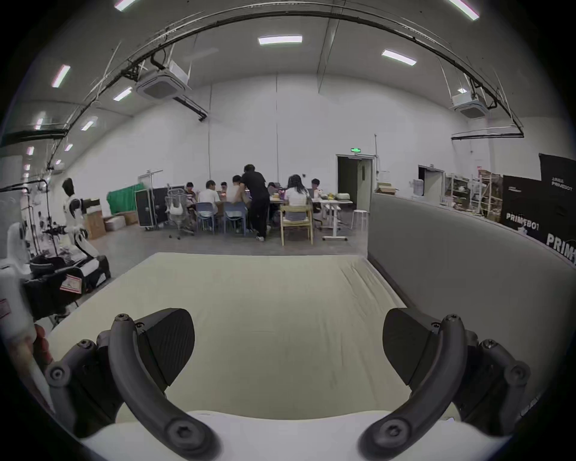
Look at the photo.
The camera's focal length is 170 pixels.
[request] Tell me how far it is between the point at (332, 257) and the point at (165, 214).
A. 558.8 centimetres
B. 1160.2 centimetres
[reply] A.
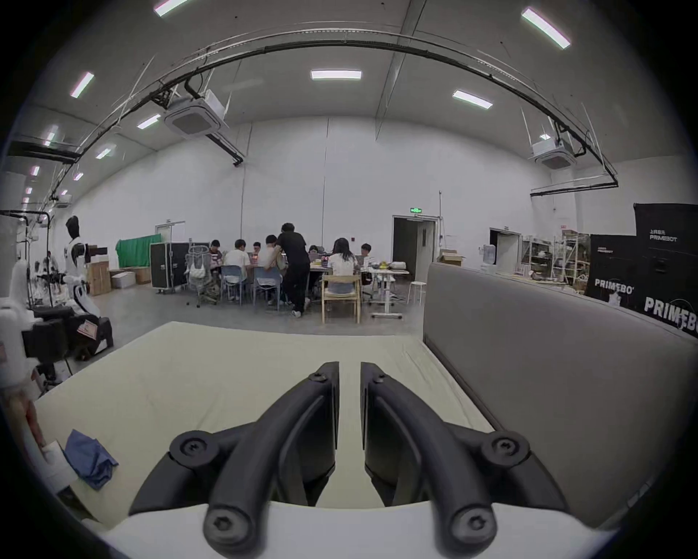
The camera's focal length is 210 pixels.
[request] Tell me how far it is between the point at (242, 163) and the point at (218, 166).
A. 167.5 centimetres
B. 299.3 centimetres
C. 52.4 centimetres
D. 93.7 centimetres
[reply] D.
